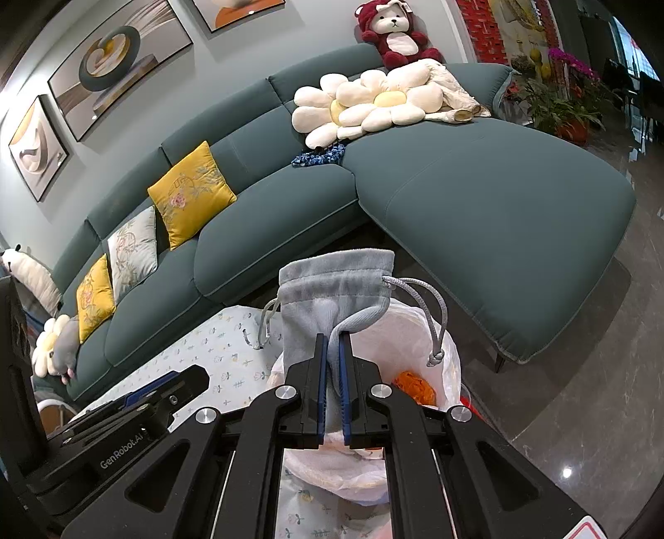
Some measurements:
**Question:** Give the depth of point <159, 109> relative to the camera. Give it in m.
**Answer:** The depth is 1.007 m.

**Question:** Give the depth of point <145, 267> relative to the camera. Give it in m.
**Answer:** The depth is 1.007 m.

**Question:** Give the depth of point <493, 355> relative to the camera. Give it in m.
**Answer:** The depth is 0.645 m.

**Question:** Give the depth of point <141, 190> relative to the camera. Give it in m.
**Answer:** The depth is 1.130 m.

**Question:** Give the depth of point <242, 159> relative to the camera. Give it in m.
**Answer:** The depth is 1.175 m.

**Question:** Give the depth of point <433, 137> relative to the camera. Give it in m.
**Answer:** The depth is 0.762 m.

